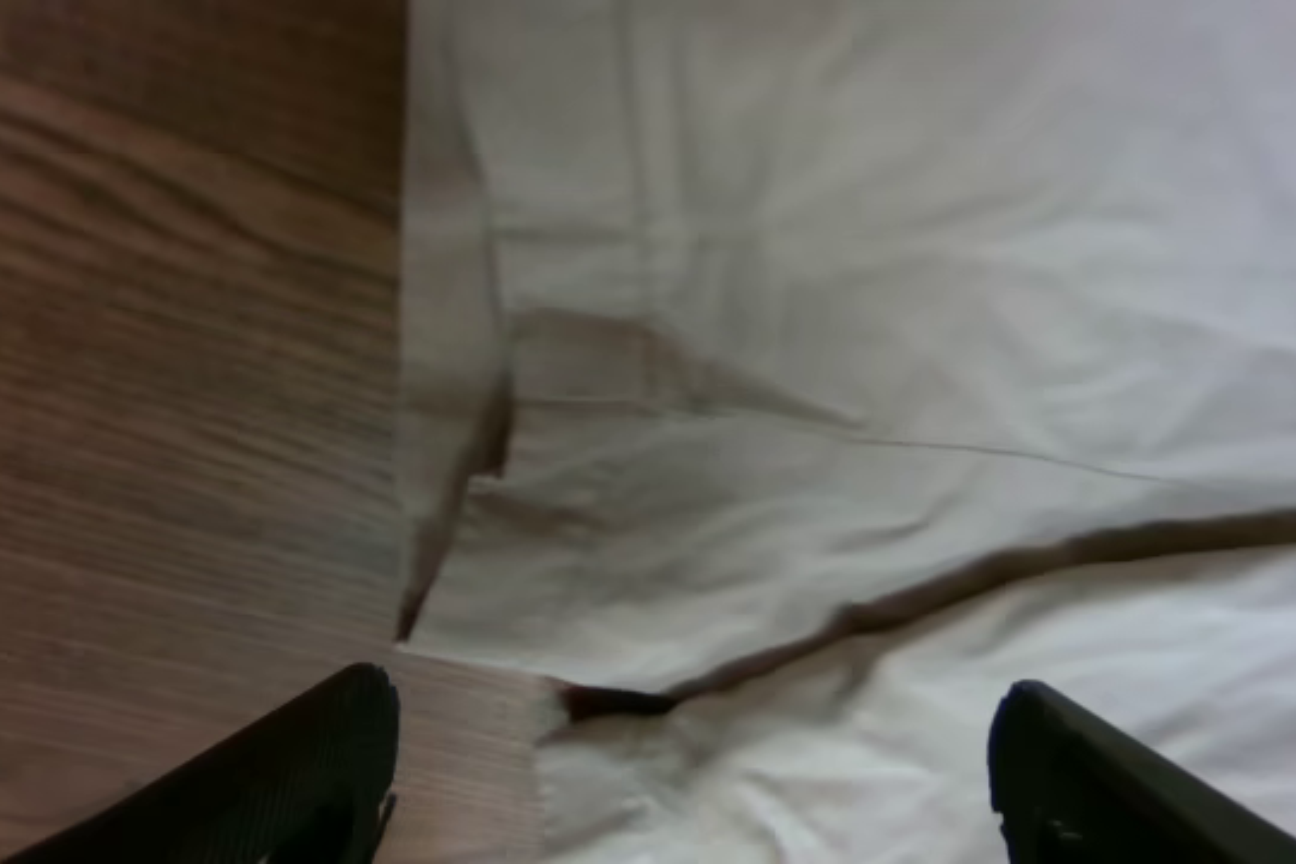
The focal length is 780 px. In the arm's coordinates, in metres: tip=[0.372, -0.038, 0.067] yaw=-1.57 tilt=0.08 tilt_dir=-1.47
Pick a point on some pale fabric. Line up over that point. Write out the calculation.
Pale fabric: pixel (1266, 658)
Going straight down, the gripper lands at: (668, 438)
Error right in the image ≈ 0.159 m
Error up in the image ≈ -0.070 m
Image right, in the arm's axes = (cos(yaw), sin(yaw)) = (cos(-1.57), sin(-1.57)) = (0.001, -1.000)
Image up, in the arm's axes = (-sin(yaw), cos(yaw)) = (1.000, 0.001)
Move = error right × image right + error up × image up = 0.159 × (0.001, -1.000) + (-0.070) × (1.000, 0.001) = (-0.070, -0.159) m
New position = tip + move = (0.372, -0.038) + (-0.070, -0.159) = (0.302, -0.197) m
Distance to move = √((-0.070)² + (-0.159)²) = 0.174 m
Lined up before the move (within 0.02 m)? 0.174 ≥ 0.02, so no
